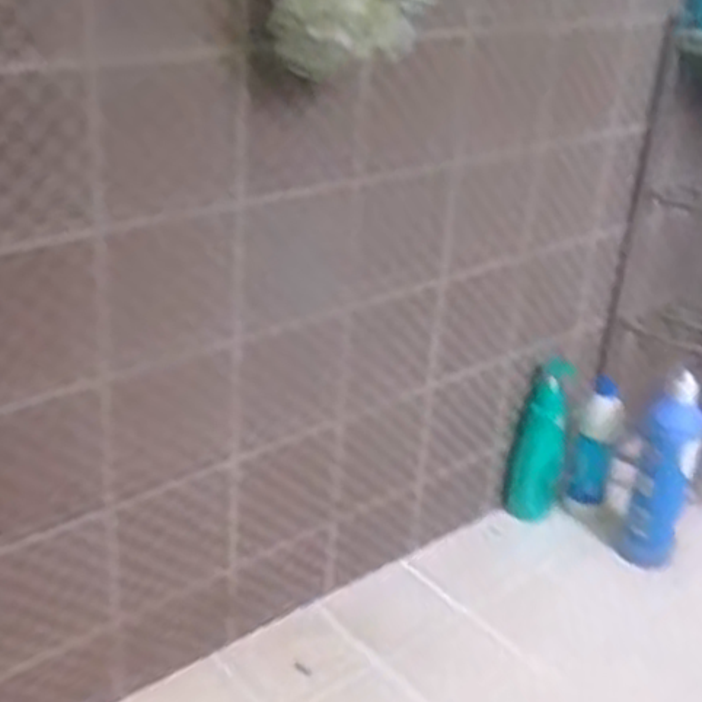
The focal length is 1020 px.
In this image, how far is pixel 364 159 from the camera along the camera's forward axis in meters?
1.047

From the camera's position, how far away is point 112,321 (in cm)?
94.9

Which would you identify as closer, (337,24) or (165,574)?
(337,24)

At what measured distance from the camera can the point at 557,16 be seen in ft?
3.763

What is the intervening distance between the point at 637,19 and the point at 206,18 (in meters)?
0.630

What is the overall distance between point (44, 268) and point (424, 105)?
432 mm

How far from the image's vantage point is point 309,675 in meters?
1.195

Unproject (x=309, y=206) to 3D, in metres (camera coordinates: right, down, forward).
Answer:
(-0.042, -0.148, 1.033)

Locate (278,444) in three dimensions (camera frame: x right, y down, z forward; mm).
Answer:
(-81, 106, 1158)

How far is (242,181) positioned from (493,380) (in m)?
0.538

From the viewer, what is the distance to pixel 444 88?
1.077 m

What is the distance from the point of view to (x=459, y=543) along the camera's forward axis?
144.1 cm

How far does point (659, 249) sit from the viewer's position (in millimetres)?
1490

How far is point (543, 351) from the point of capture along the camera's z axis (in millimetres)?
1450

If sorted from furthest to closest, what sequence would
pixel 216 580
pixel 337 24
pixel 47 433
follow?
1. pixel 216 580
2. pixel 47 433
3. pixel 337 24

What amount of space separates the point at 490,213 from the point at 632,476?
459 millimetres

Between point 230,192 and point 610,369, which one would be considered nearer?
point 230,192

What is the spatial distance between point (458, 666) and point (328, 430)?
0.329 m

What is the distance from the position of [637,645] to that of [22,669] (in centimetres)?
72.8

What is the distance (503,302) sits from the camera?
1.345 m

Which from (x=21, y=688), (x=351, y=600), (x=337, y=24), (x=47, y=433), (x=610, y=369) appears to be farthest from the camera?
(x=610, y=369)

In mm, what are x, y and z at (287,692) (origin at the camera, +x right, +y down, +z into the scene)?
(-71, 384, 1168)

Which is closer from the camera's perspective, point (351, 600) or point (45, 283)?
point (45, 283)
